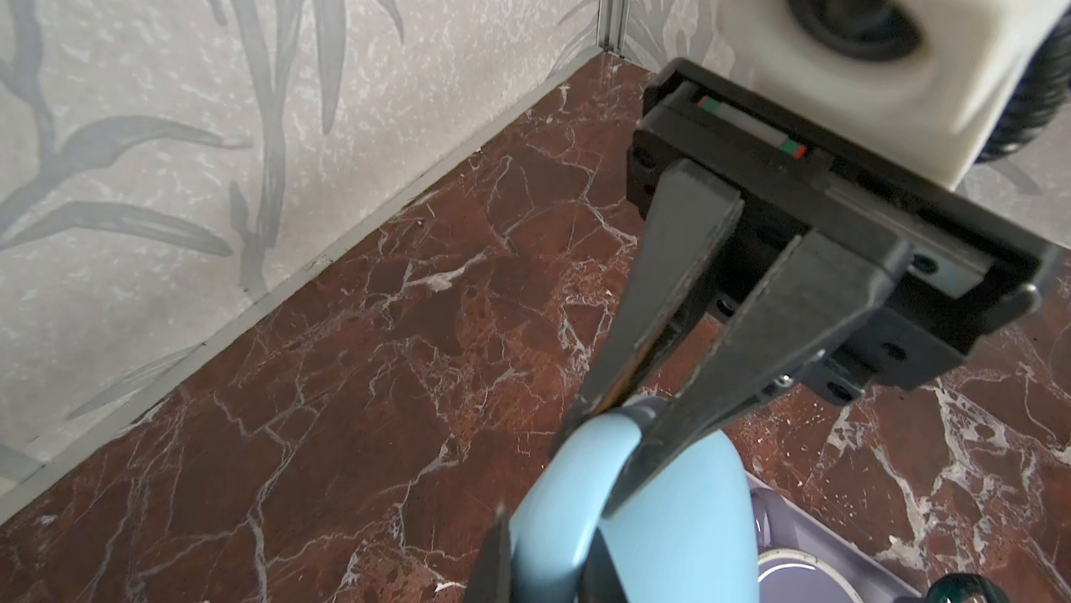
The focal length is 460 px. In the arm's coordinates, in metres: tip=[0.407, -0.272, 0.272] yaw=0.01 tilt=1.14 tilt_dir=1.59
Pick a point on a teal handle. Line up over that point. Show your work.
Teal handle: at (954, 589)
Where the gripper would land: (549, 549)
Gap right in the picture ≈ 0.251 m
Gap up in the picture ≈ 0.021 m, ignoring height (the point only appears below the landing spot because of the viewpoint)
Picture right, in the arm's axes = (cos(yaw), sin(yaw)) = (cos(0.01), sin(0.01)) = (1.000, 0.010)
Picture up, in the arm's axes = (-sin(yaw), cos(yaw)) = (-0.010, 1.000)
Move = gap right * picture right + gap up * picture up = 0.251 * (1.000, 0.010) + 0.021 * (-0.010, 1.000) = (0.251, 0.024) m
Target = tip + move = (0.407, -0.272) + (0.251, 0.024) = (0.658, -0.248) m
Distance to move = sqrt(0.251^2 + 0.024^2) = 0.252 m
Already lined up (within 0.02 m)? 0.252 >= 0.02, so no
